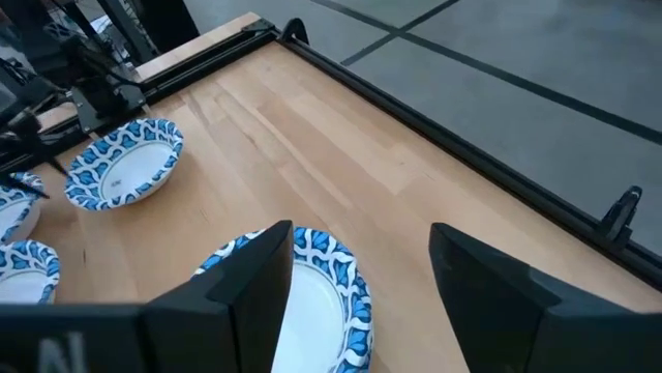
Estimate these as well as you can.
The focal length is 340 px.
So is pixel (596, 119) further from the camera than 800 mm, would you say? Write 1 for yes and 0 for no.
1
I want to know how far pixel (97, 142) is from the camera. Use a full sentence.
Pixel (97, 142) has a depth from the camera of 556 mm.
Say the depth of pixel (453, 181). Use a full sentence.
From where the picture was taken, pixel (453, 181) is about 432 mm away.
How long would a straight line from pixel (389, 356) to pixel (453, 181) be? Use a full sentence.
Pixel (389, 356) and pixel (453, 181) are 227 mm apart.
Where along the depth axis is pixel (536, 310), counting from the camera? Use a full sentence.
The estimated depth of pixel (536, 310) from the camera is 60 mm.
